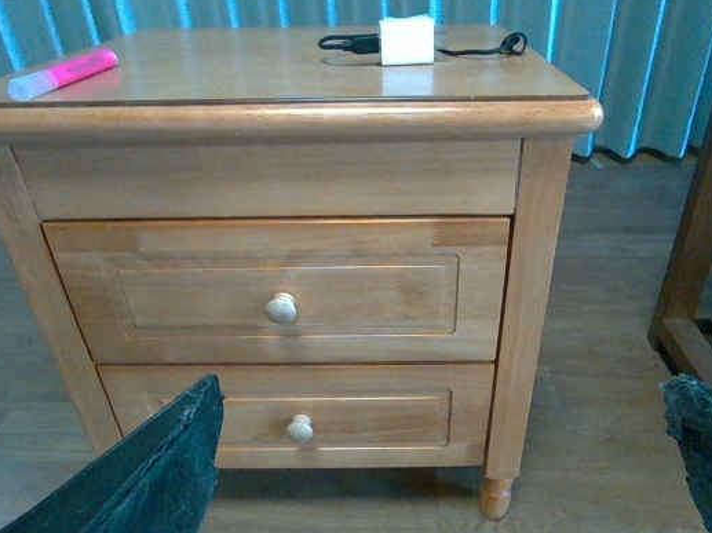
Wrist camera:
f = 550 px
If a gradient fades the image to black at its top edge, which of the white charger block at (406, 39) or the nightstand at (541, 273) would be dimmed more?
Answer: the white charger block
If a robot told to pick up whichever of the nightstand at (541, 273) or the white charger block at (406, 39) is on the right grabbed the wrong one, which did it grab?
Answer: the white charger block
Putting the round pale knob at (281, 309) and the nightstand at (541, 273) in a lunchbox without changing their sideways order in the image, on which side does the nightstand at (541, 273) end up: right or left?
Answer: right
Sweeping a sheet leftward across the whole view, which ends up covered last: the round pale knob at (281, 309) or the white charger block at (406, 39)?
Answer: the round pale knob
